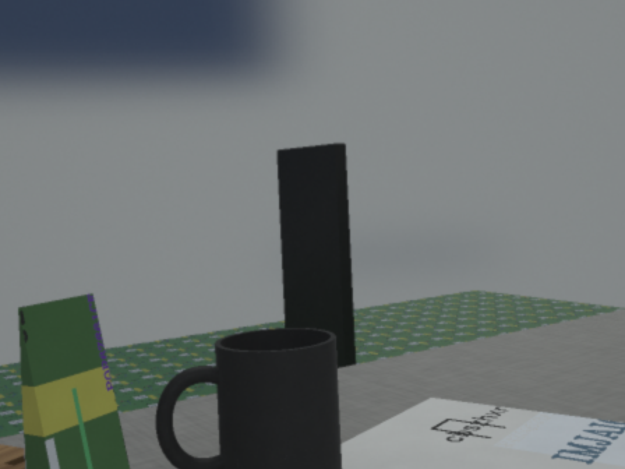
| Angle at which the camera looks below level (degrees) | 4 degrees |
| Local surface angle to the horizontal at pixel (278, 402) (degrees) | 90 degrees |
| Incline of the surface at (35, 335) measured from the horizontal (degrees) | 77 degrees |
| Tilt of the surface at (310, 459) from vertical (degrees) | 0 degrees |
